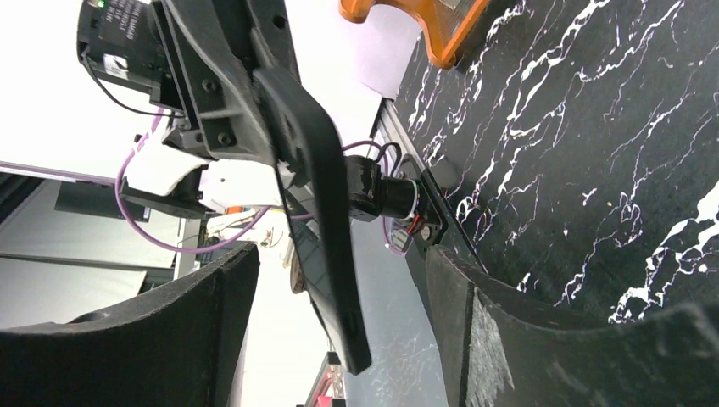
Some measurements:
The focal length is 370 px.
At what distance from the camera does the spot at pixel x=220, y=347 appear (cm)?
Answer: 10.6 cm
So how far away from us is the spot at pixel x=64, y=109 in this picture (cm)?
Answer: 69.2 cm
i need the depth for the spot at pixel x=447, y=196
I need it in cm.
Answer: 49.5 cm
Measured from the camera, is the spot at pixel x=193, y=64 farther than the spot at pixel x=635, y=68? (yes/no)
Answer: No
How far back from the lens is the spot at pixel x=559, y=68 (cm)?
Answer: 33.8 cm
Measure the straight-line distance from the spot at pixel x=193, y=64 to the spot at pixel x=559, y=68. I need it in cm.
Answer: 31.3 cm
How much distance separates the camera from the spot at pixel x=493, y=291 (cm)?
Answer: 9.4 cm
